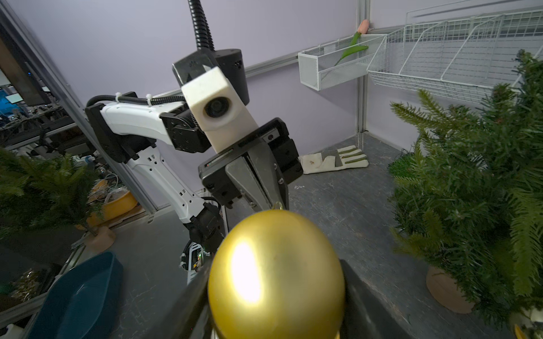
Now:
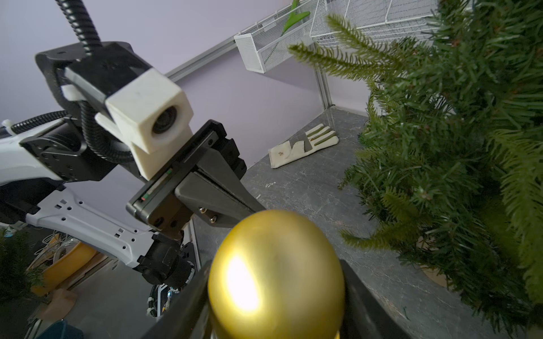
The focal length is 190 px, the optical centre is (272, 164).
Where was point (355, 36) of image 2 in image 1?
[433, 104]
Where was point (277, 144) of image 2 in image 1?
[309, 153]
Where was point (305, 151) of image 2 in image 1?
[336, 166]
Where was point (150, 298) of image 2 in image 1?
[183, 254]
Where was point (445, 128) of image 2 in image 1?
[479, 177]
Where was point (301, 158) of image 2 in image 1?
[330, 171]
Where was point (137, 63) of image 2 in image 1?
moved
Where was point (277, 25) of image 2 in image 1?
[336, 51]
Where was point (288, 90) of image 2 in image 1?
[330, 108]
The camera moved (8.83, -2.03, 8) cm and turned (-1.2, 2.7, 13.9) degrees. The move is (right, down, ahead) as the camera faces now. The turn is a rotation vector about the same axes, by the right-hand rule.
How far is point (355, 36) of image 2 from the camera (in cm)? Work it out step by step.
Match in image 1: (433, 104)
Lens distortion: small, but non-square pixels can throw off triangulation
Depth ≈ 13.9 cm
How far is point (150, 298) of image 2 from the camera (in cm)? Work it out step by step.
Match in image 1: (183, 254)
Lens distortion: small, but non-square pixels can throw off triangulation
Depth ≈ 48.6 cm
